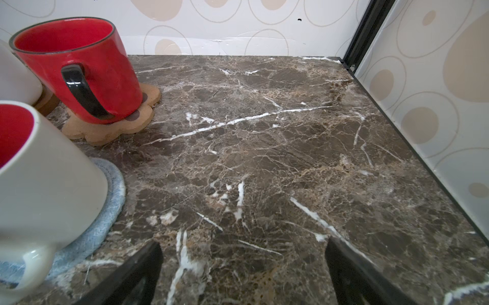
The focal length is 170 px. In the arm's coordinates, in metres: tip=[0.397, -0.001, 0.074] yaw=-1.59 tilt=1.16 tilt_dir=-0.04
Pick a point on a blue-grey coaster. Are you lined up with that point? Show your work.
Blue-grey coaster: at (77, 251)
Where the gripper would land, going straight down: (240, 267)
Gap right in the picture: about -0.135 m
Gap up in the picture: about 0.010 m
Picture right, in the arm's axes = (cos(yaw), sin(yaw)) = (cos(-1.59), sin(-1.59)) = (-0.019, -1.000)
Picture up, in the arm's axes = (-sin(yaw), cos(yaw)) = (1.000, -0.019)
Move = gap right * picture right + gap up * picture up = -0.135 * (-0.019, -1.000) + 0.010 * (1.000, -0.019) = (0.013, 0.135) m
Goal = tip + move = (0.397, -0.001) + (0.013, 0.135) = (0.410, 0.134) m
Length of the move = sqrt(0.013^2 + 0.135^2) = 0.136 m
Lined up (within 0.02 m)? 0.136 >= 0.02, so no
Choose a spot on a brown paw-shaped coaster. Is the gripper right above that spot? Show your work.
Brown paw-shaped coaster: at (99, 134)
Where the gripper would land, going straight down: (240, 267)
Gap right in the picture: about -0.177 m
Gap up in the picture: about 0.133 m
Picture right, in the arm's axes = (cos(yaw), sin(yaw)) = (cos(-1.59), sin(-1.59)) = (-0.019, -1.000)
Picture up, in the arm's axes = (-sin(yaw), cos(yaw)) = (1.000, -0.019)
Move = gap right * picture right + gap up * picture up = -0.177 * (-0.019, -1.000) + 0.133 * (1.000, -0.019) = (0.136, 0.174) m
Goal = tip + move = (0.397, -0.001) + (0.136, 0.174) = (0.533, 0.173) m
Length of the move = sqrt(0.136^2 + 0.174^2) = 0.221 m
Lined up (within 0.02 m)? 0.221 >= 0.02, so no
